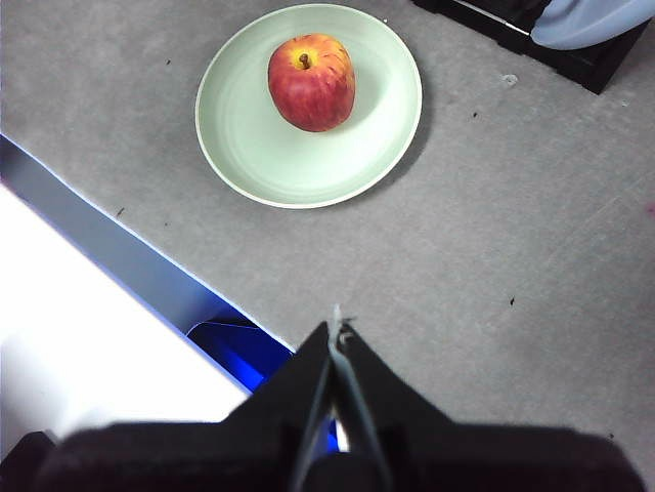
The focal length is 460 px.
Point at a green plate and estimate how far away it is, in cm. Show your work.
Position in the image: (307, 164)
Endpoints: (195, 107), (421, 107)
Size in pixels = 421 - 195 = 226 px
Physical size ≈ 19.9 cm
Depth = focal length * physical size / size in pixels = 460 * 19.9 / 226 = 40.5 cm
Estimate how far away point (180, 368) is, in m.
0.378
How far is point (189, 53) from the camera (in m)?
0.463
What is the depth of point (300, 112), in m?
0.372
